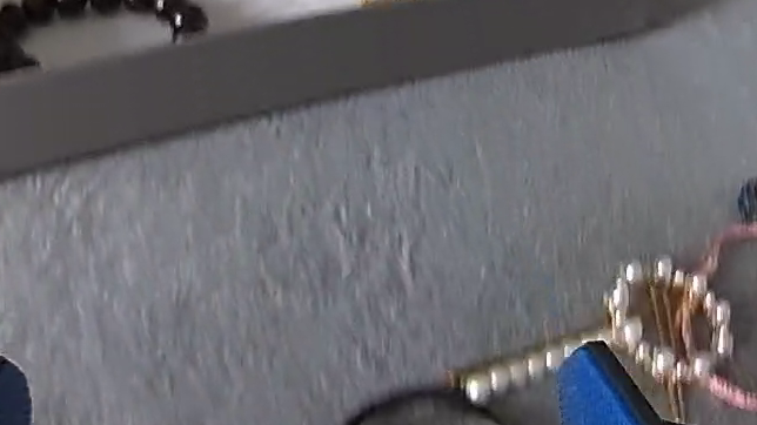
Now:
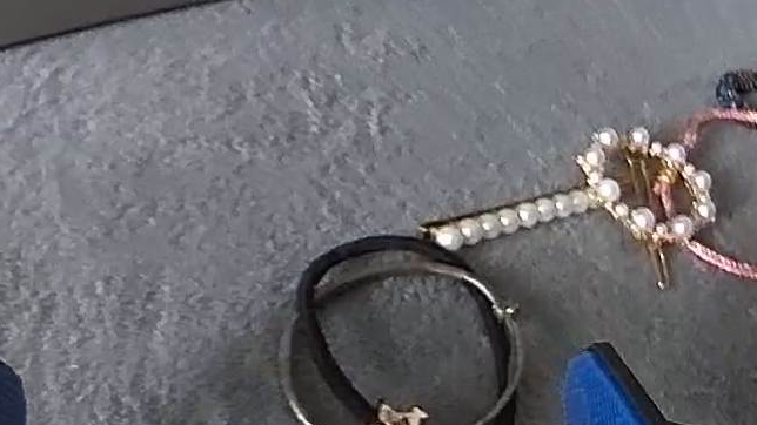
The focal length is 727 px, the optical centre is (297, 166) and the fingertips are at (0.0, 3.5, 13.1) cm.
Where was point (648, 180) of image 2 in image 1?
[670, 314]
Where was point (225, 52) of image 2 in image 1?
[255, 181]
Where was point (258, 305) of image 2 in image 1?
out of view
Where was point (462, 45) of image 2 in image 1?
[490, 167]
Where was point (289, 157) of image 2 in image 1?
[322, 303]
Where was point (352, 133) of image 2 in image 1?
[383, 273]
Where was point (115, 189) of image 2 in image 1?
[153, 336]
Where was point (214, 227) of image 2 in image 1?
[252, 379]
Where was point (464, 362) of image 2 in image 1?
out of view
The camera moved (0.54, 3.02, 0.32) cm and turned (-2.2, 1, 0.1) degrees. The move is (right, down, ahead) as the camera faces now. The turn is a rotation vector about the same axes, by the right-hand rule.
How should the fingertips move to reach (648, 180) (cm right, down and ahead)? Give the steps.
Match in image 1: (670, 314)
Lens distortion: too large to triangulate
Depth by eye ≈ 18.1 cm
Right of the camera ≈ 9.5 cm
Down from the camera ≈ 0.4 cm
Offset = (right, down, depth) - fingertips = (9.5, 0.4, 18.1) - (0.0, 3.5, 13.1) = (9.5, -3.1, 5.0) cm
Between the fingers? no
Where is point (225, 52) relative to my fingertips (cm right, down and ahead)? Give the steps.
Match in image 1: (255, 181)
Lens distortion: small
With the camera's turn undone = (255, 181) rotated by (2.2, -1, -0.1) degrees = (242, 153)
Parallax in y = 153 - 52 = 101 px
Pixels from centre = 153 - 166 = -13 px
Depth = (focal length * move down - pixels from centre * move ahead) / parallax = (727 * 3.02 - (-13) * 0.32) / 101 = (2195.54 - (-4.16)) / 101 = 2199.7 / 101 = 21.8 cm
Right of the camera = (x - centre x) * depth / focal length = (225 - 297) * 21.8 / 727 = -2.2 cm
Down from the camera = (y - centre y) * depth / focal length = (52 - 166) * 21.8 / 727 = -3.4 cm
Offset = (right, down, depth) - fingertips = (-2.2, -3.4, 21.8) - (0.0, 3.5, 13.1) = (-2.2, -6.9, 8.7) cm
Between the fingers? no
